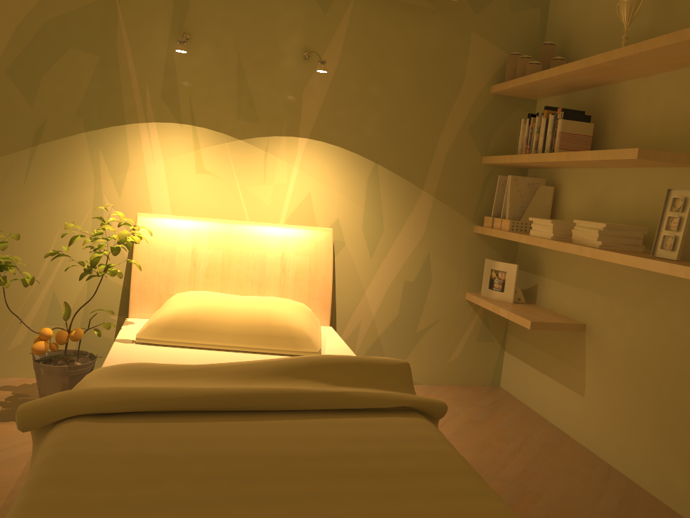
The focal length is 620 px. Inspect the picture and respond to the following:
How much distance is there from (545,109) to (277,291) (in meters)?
1.64

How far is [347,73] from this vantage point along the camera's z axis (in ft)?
11.0

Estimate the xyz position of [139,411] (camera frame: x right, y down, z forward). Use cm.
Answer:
(-58, 43, 177)

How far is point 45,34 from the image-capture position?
9.87 feet

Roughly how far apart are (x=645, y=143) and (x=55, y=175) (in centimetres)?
278

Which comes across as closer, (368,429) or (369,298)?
(368,429)

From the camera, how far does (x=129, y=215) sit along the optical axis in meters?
3.20

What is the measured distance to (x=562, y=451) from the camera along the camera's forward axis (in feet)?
9.52

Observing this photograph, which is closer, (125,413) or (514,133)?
(125,413)

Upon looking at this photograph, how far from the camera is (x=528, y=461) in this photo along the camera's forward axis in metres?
2.75

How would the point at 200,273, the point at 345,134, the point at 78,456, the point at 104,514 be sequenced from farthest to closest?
the point at 345,134, the point at 200,273, the point at 78,456, the point at 104,514

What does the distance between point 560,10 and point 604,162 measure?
1.24 metres

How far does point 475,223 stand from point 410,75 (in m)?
0.92

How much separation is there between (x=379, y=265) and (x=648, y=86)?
1.61 m

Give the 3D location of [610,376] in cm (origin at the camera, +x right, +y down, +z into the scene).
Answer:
(122, 54, 283)

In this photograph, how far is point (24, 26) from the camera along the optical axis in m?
2.98

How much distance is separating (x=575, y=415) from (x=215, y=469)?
216 centimetres

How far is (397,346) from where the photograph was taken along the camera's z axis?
3637mm

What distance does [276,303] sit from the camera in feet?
9.50

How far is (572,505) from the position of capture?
238cm

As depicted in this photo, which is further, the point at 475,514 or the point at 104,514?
the point at 475,514

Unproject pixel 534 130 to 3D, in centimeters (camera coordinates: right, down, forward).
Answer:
(97, -65, 317)

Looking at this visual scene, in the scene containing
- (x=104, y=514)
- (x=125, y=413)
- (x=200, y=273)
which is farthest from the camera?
(x=200, y=273)
